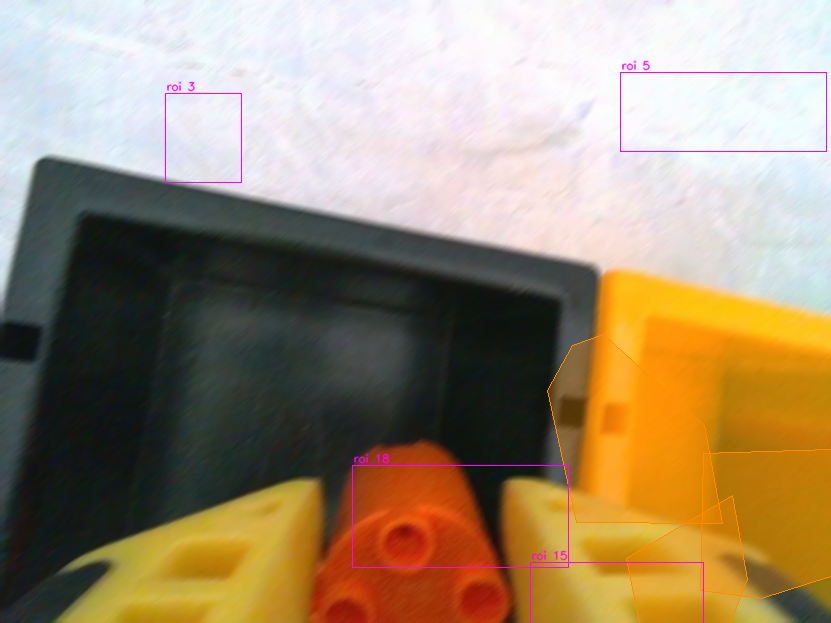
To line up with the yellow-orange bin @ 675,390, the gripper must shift right.
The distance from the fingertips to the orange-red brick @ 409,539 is 0.3 inches.
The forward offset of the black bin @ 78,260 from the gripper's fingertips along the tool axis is 0.9 inches.
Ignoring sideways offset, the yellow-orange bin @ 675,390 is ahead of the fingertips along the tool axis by 4.1 inches.
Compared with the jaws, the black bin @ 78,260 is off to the left.
